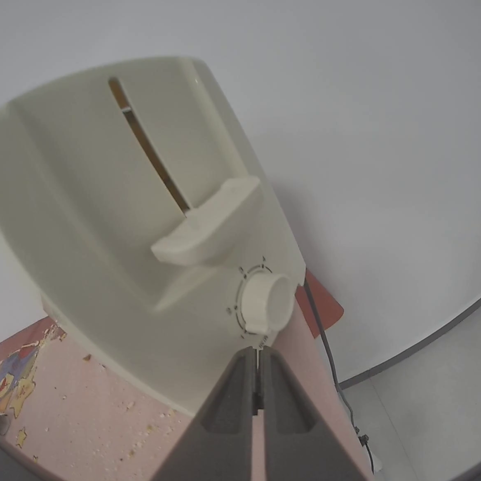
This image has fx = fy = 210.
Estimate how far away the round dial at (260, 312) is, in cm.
10.0
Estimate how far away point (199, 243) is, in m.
0.062
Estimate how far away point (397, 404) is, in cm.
58.0
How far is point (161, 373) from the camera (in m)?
0.069
